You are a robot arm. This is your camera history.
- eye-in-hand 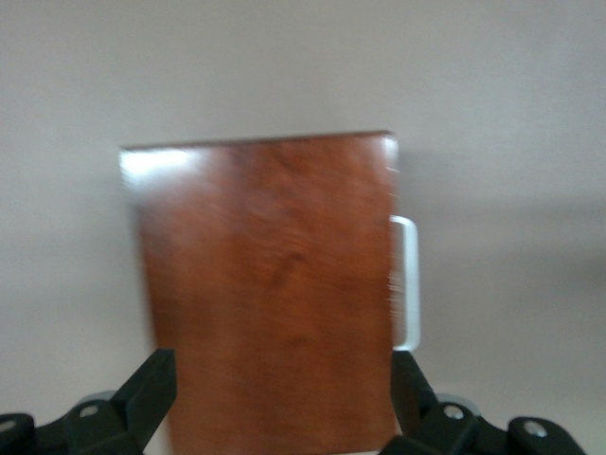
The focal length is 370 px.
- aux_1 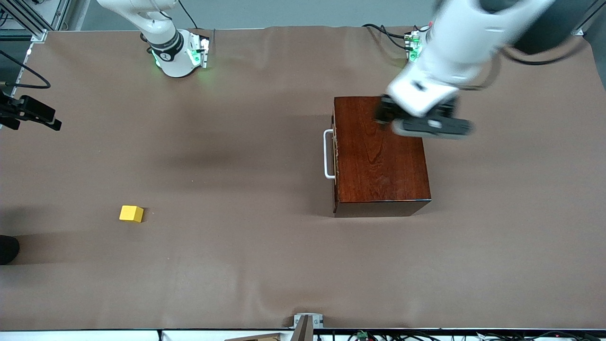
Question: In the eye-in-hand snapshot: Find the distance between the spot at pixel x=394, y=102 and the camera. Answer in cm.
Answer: The spot at pixel x=394, y=102 sits about 55.8 centimeters away.

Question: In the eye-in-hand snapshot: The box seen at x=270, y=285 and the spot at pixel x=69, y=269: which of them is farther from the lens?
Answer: That would be the spot at pixel x=69, y=269.

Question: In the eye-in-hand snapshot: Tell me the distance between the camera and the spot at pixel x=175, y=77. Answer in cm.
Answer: It's 54.1 centimeters away.

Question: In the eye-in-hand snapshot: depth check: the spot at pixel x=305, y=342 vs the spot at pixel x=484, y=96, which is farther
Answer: Farther: the spot at pixel x=484, y=96

